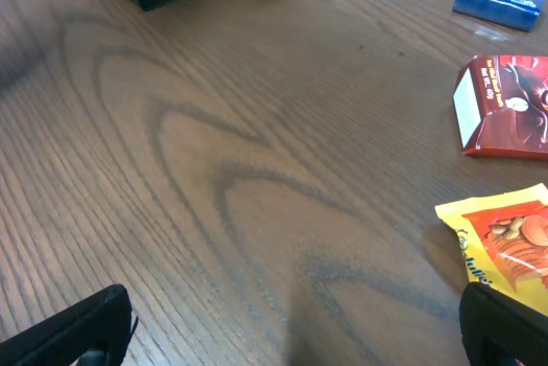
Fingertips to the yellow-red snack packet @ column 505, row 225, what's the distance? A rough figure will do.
15 centimetres.

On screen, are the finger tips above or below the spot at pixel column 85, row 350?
Above.

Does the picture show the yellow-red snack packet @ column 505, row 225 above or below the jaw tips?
Above.

